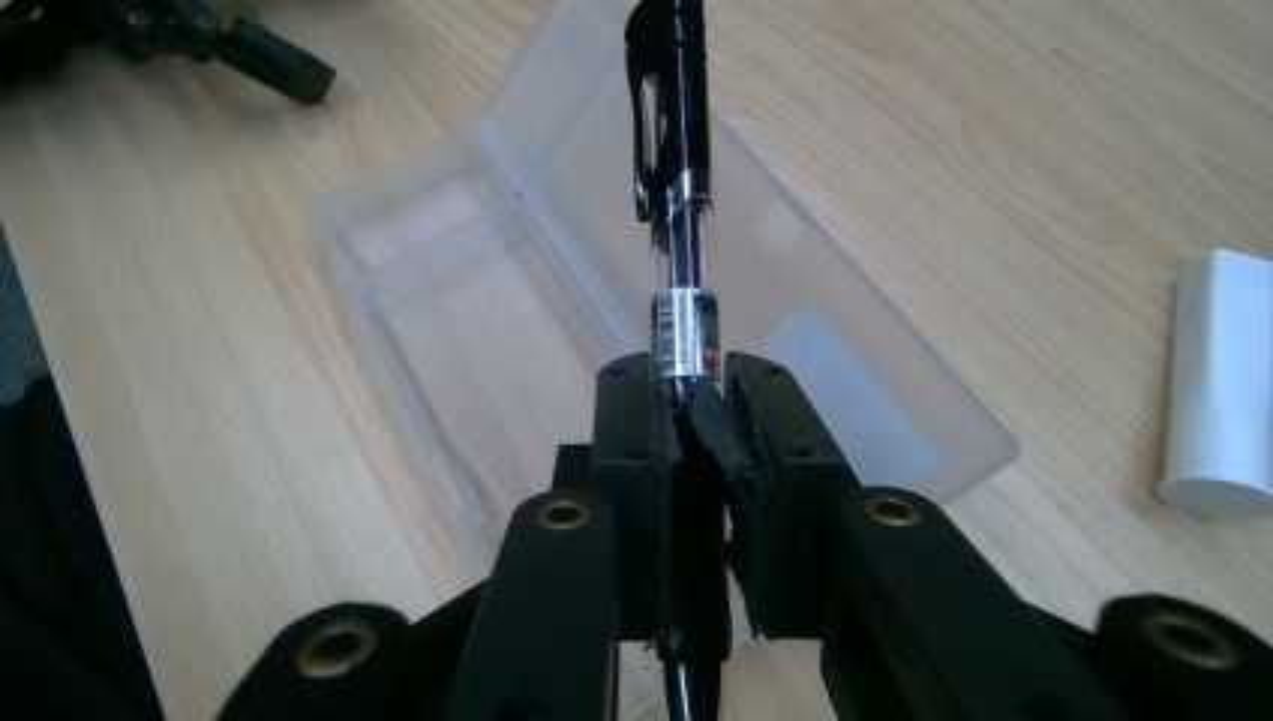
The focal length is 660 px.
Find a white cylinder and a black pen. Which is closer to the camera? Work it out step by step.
White cylinder: at (1223, 380), depth ~ 20.0 cm
Black pen: at (677, 196), depth ~ 10.1 cm
Depths: 10.1 < 20.0
Closer: black pen
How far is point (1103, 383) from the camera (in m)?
0.224
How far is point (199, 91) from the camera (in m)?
0.298
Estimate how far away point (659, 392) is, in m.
0.096
